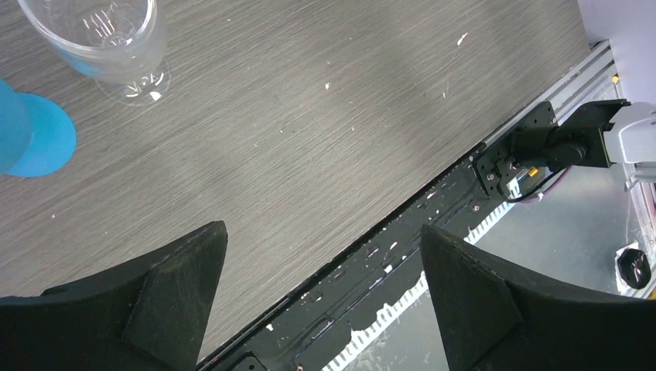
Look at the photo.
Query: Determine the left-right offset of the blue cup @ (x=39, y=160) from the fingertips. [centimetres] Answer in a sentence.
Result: The lateral move that lines the hand up with the blue cup @ (x=39, y=160) is 25.9 cm left.
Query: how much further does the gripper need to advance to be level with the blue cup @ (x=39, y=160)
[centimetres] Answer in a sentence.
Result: The axial distance from the jaws to the blue cup @ (x=39, y=160) is 13.1 cm.
